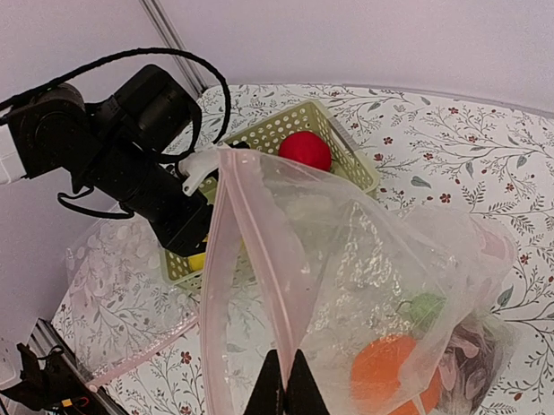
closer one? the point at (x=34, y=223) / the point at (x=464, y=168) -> point at (x=464, y=168)
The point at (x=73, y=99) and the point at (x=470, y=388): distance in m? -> 0.454
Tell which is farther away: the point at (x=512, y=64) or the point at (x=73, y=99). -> point at (x=512, y=64)
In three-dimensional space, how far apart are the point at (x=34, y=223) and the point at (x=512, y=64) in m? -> 0.965
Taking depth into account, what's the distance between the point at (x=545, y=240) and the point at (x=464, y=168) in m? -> 0.165
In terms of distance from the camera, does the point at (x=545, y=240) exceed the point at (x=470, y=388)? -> yes
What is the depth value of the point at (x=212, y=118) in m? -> 0.672
